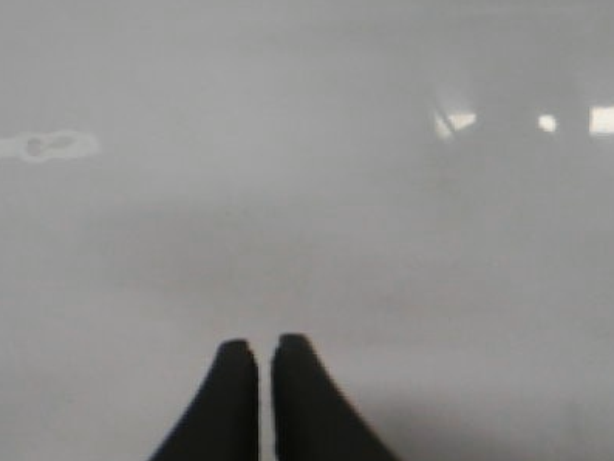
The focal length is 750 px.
depth from camera for the point at 387,174
[meters] No need to be exact. 0.20 m.
Does the point at 226,239 appear deeper in the image than the point at 557,61? Yes or no? Yes.
From the point at 413,175, how far is the point at 226,239? [meters] No need to be exact. 0.06 m.
Camera-to-point at 194,102 range? [meters] No need to be exact. 0.20 m.
Report the depth value at the point at 413,175. [meters] No need to be exact. 0.20 m.
Please estimate how far the point at 194,102 lies from the point at 286,311. [meters] No need to be exact. 0.06 m.
how far is the point at 557,61 from the point at 387,174 in real life
[meters] No need to be exact. 0.05 m.
Report the depth value at the point at 594,291. [meters] No need to be exact. 0.19 m.
